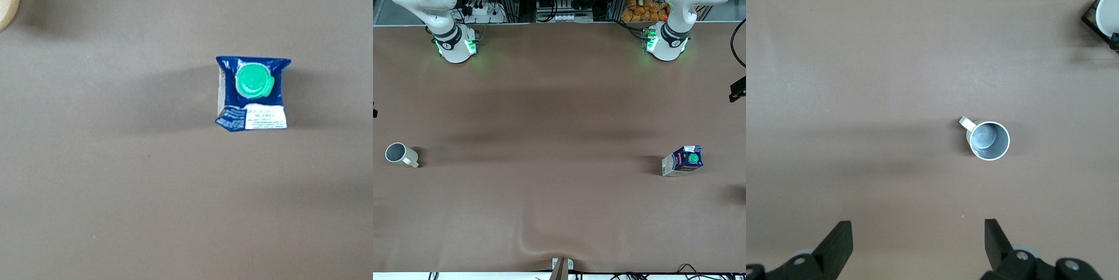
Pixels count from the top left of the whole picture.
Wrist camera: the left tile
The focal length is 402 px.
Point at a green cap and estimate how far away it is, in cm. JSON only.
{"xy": [253, 81], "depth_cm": 36.9}
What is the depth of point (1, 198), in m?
0.603
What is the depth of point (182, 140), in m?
0.581
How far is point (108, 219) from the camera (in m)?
0.610
